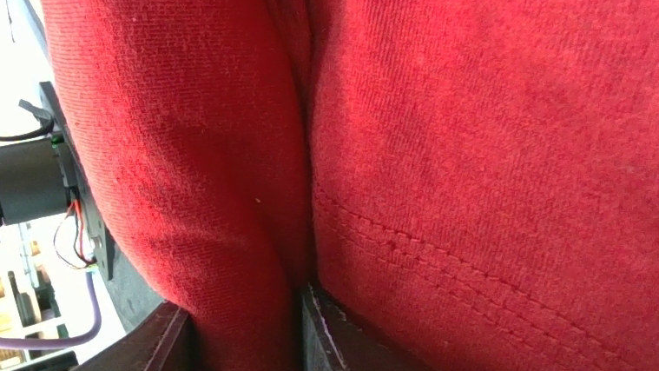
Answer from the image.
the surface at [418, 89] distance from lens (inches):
4
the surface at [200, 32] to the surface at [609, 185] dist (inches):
3
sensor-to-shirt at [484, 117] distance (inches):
4
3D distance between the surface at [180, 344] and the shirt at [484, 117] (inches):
3
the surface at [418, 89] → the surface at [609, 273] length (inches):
2
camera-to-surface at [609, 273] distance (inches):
4
